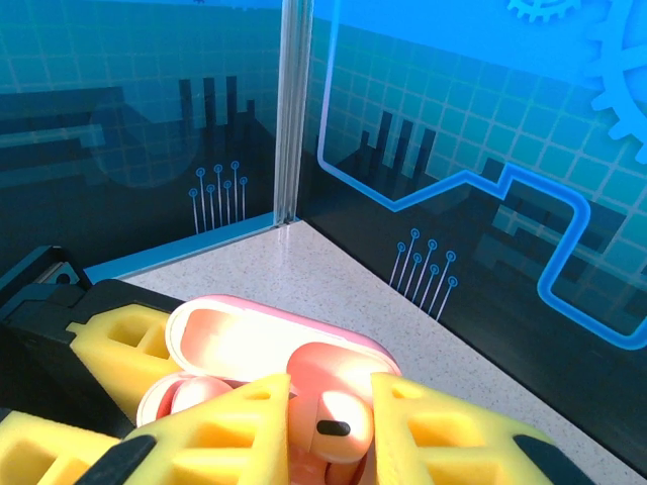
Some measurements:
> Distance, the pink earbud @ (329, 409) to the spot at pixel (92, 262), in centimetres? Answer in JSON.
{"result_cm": 74.8}
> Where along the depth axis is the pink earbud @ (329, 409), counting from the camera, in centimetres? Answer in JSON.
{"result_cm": 8.8}
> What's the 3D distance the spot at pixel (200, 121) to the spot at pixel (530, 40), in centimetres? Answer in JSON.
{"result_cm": 52.4}
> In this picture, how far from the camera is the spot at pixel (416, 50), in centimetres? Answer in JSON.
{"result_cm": 57.1}
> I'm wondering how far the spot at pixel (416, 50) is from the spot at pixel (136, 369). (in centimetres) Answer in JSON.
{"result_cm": 59.2}
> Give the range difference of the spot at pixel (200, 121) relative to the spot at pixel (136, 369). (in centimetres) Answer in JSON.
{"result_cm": 59.7}
